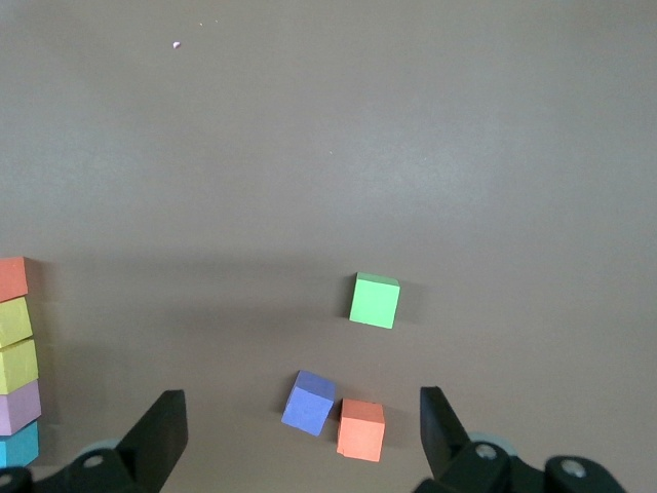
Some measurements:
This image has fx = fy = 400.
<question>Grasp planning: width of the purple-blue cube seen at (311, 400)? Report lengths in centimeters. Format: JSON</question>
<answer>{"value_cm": 5.8}</answer>
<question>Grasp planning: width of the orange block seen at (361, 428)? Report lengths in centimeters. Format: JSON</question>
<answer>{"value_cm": 6.4}</answer>
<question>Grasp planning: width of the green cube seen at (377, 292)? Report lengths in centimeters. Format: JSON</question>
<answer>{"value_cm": 5.9}</answer>
